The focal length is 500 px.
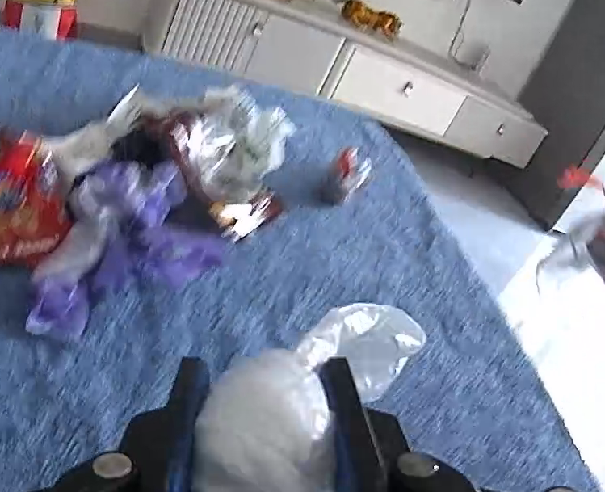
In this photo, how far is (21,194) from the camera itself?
0.239m

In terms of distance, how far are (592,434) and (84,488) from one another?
4.804ft

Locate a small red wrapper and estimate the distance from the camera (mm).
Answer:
(346, 178), 423 mm

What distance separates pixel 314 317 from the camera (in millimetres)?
315

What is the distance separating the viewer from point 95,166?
0.266 meters

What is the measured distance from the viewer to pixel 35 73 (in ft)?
1.309

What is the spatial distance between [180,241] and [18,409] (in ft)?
0.417

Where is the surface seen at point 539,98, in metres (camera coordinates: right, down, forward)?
(1.216, -0.740, 2.256)

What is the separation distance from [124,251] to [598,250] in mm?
255

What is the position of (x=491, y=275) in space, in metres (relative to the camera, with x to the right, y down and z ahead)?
(0.625, 0.098, 1.560)

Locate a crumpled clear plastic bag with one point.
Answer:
(274, 447)

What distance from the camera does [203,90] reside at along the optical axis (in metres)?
0.503

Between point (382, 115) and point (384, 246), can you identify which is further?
point (382, 115)

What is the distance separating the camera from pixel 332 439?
0.317 feet

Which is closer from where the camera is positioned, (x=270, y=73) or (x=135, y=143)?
(x=135, y=143)

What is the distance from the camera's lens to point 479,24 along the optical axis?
2.017m

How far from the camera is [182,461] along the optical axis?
0.081 meters

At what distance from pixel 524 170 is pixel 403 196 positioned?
2.085 meters

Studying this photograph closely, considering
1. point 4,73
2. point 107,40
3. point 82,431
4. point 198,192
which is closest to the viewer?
point 82,431
